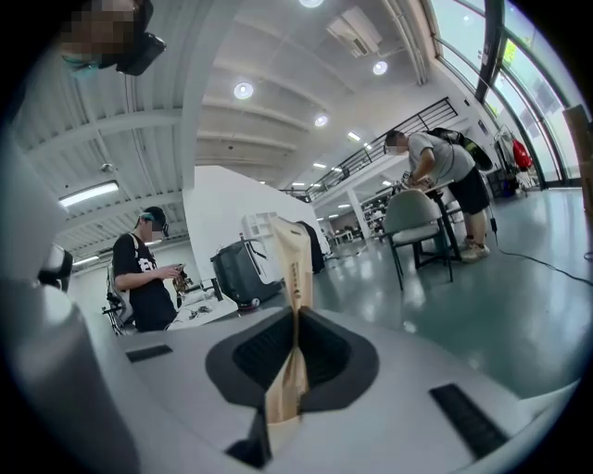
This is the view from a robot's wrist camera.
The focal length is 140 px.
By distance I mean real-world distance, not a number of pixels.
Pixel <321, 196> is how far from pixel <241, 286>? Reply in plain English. The direct distance between pixel <241, 286> and pixel <321, 196> works out to 5.97m.
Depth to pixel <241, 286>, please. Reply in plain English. From where the picture was taken, pixel <241, 286> is about 2.04m away.
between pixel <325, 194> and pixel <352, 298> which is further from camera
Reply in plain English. Between pixel <325, 194> and pixel <352, 298>, the greater distance from the camera belongs to pixel <325, 194>.
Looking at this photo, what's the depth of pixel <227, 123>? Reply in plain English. The distance between the camera and pixel <227, 123> comes out to 4.37m.
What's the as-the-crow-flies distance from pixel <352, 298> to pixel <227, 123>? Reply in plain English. The segment joining pixel <352, 298> and pixel <227, 123> has a length of 7.09m.
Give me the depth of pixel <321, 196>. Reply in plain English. Along the camera's viewing axis, pixel <321, 196> is 6.86m out.
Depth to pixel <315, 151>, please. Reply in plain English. The scene depth at pixel <315, 151> is 6.76m.
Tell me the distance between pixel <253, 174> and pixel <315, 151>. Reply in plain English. Taking depth into account, pixel <253, 174> and pixel <315, 151> are 4.09m apart.
